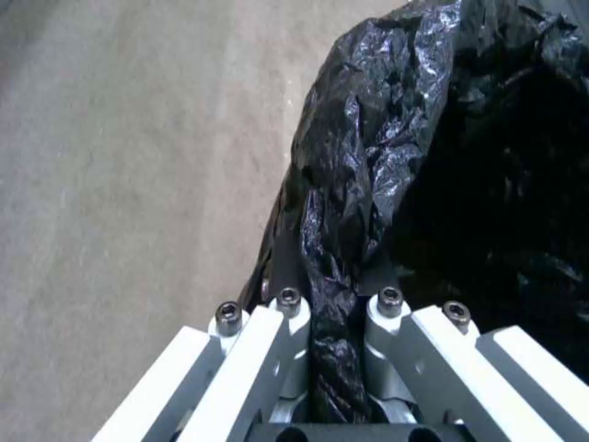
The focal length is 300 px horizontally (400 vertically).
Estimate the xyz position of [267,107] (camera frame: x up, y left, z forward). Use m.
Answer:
(0.186, 0.058, 0.636)

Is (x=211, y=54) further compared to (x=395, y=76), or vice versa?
(x=211, y=54)

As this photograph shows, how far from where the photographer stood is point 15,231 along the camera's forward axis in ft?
1.30

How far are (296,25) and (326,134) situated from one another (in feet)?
2.47

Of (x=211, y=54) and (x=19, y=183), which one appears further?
(x=211, y=54)

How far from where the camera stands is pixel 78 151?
1.530 ft

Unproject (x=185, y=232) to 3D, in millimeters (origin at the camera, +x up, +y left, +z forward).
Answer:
(-10, 174, 475)

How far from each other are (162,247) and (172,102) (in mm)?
229

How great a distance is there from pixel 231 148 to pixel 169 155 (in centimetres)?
11.0

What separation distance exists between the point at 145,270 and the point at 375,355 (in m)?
0.42

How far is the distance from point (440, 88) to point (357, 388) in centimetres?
9.2

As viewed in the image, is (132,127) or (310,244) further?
(132,127)

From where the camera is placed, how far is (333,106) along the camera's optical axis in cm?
11.4

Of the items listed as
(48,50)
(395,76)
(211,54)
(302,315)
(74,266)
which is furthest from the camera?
(211,54)

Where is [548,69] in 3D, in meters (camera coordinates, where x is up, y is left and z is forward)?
(0.055, -0.120, 0.140)

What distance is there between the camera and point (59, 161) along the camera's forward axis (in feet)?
1.47

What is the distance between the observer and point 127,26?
1.947 feet

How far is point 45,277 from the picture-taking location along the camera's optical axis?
1.274 feet

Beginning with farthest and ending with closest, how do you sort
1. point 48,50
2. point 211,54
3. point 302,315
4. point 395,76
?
point 211,54 > point 48,50 > point 395,76 > point 302,315

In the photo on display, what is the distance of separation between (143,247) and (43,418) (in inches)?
7.33

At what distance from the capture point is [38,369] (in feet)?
1.15

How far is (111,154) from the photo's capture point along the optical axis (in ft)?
1.58

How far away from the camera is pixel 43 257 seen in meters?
0.40
